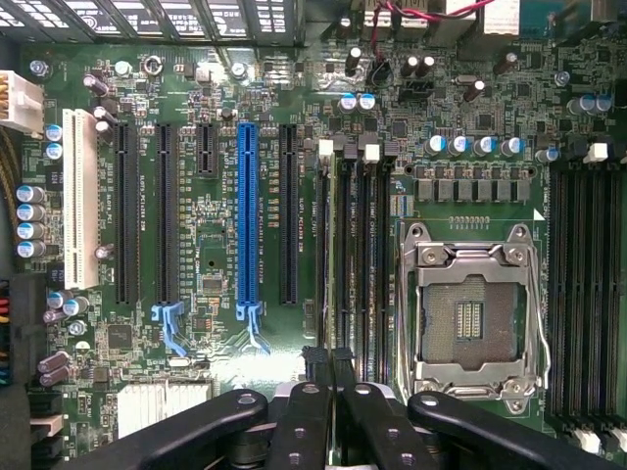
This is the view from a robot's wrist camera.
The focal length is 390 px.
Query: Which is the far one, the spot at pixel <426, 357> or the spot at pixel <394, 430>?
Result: the spot at pixel <426, 357>
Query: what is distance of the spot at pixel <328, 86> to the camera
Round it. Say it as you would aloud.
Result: twenty centimetres
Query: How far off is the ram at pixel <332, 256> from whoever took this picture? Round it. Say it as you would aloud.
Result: twenty centimetres
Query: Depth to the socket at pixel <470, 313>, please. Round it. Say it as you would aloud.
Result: twenty centimetres
